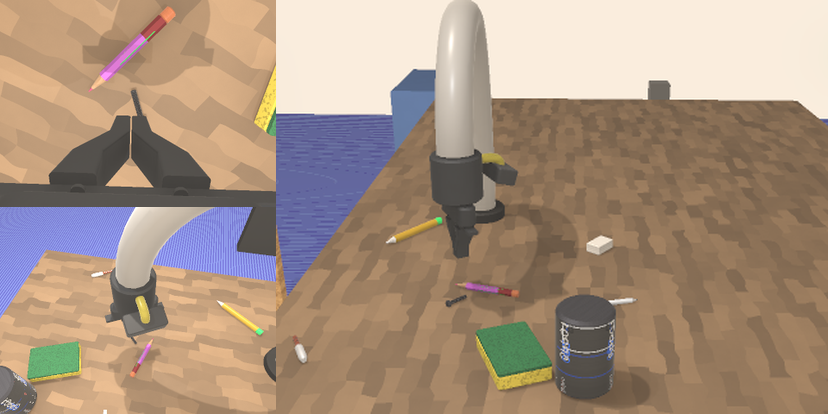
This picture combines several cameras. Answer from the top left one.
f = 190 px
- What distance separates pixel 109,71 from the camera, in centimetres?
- approximately 17.6 centimetres
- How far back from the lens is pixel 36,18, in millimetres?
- approximately 165 millimetres
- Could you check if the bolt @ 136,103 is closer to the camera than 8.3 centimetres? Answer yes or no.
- no
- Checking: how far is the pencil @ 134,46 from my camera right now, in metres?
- approximately 0.168 metres
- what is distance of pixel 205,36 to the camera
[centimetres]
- approximately 17.7 centimetres
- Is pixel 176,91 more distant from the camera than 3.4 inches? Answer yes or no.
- yes
